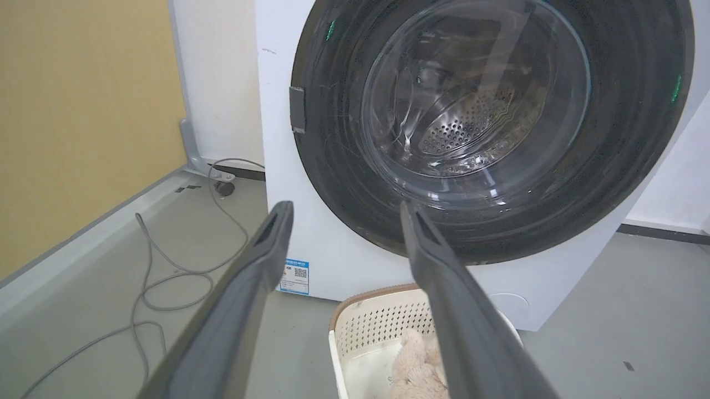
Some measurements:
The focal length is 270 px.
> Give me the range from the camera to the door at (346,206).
Approx. 0.449 m.
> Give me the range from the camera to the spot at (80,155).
Approx. 0.653 m.
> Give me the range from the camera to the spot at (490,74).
Approx. 0.388 m.
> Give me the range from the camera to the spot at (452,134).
Approx. 0.446 m.
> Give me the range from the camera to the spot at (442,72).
Approx. 0.394 m.
